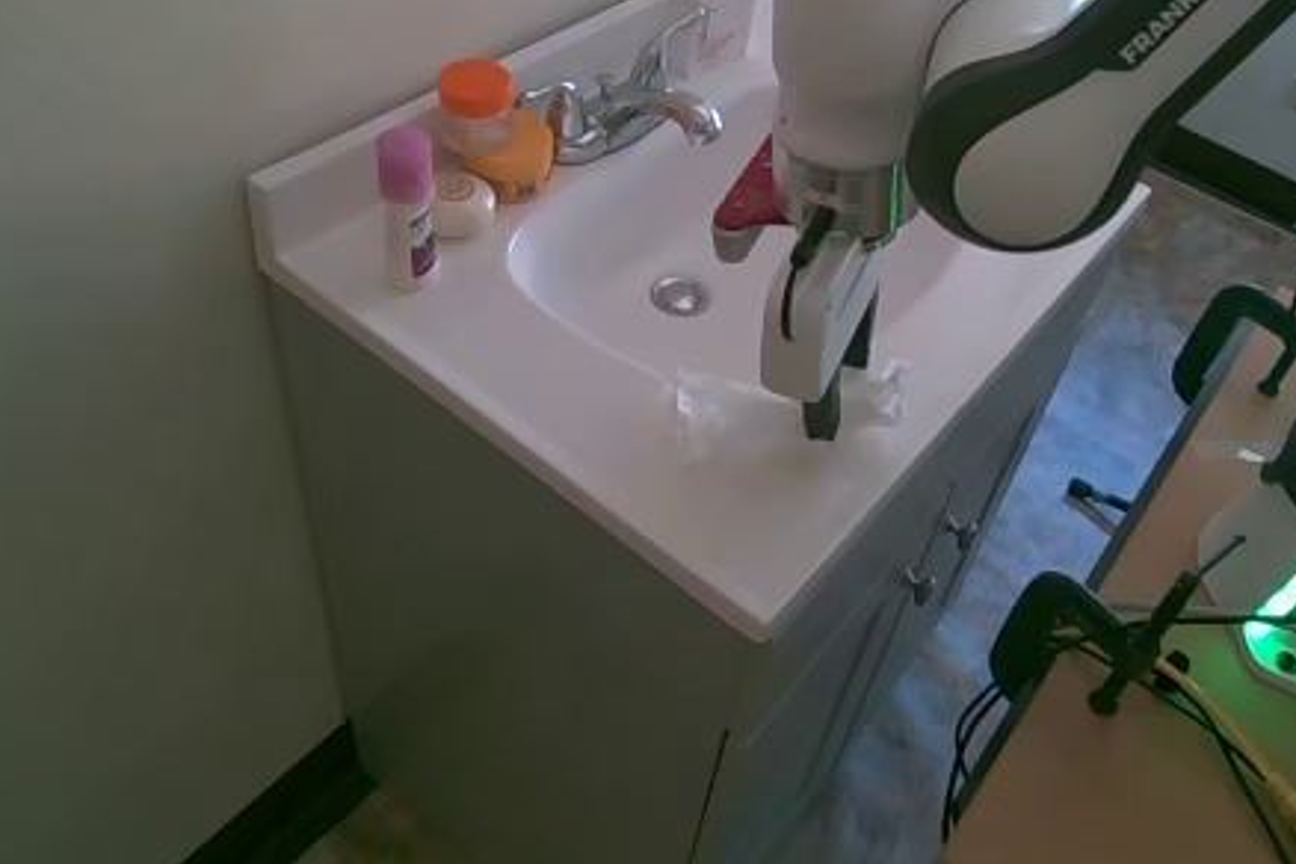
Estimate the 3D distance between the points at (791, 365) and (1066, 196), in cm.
19.3
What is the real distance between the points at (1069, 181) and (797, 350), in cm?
18.9
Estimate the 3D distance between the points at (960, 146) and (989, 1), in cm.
9.7
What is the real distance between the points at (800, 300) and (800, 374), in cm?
4.6
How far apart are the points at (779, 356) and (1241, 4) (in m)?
0.291
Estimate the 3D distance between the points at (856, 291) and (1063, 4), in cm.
20.7
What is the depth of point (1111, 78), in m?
0.476
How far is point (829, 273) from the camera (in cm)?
62.3
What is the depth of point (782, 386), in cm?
64.7
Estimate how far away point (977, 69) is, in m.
0.511
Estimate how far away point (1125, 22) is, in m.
0.464
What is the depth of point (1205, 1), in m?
0.455
